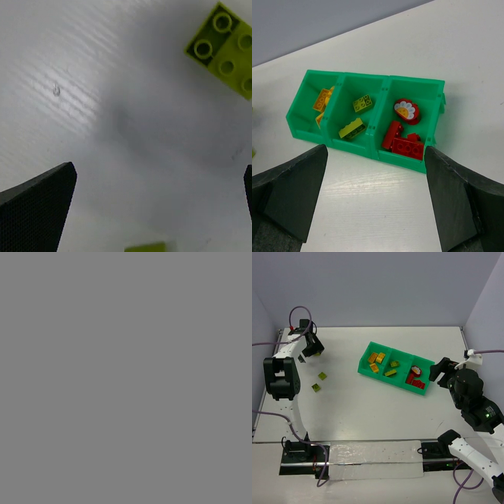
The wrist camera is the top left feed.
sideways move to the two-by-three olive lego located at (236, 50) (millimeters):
38 to the right
